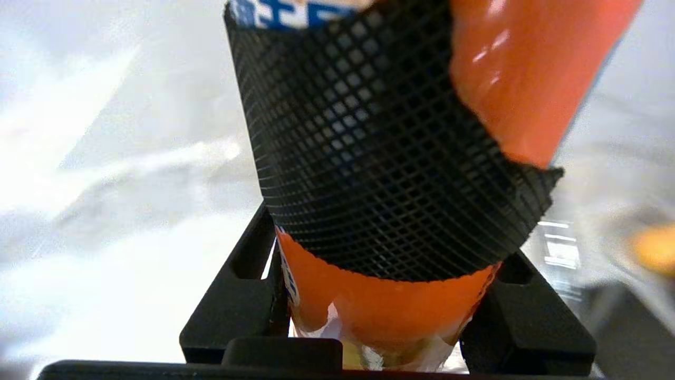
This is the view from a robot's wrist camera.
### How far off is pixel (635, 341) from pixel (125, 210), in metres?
around 0.785 m

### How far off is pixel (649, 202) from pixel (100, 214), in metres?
around 0.829 m

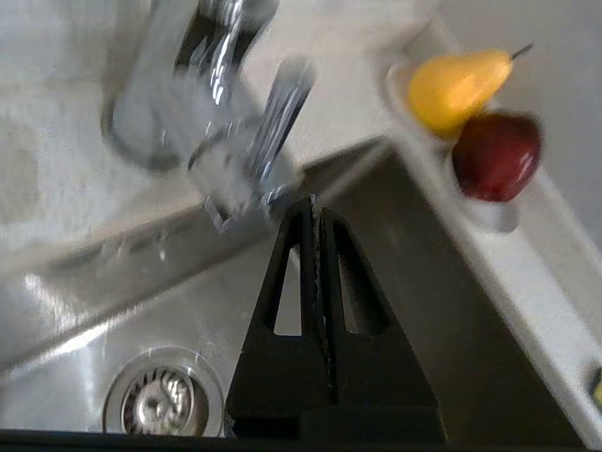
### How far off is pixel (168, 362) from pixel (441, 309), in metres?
around 0.288 m

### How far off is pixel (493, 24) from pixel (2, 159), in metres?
around 0.468 m

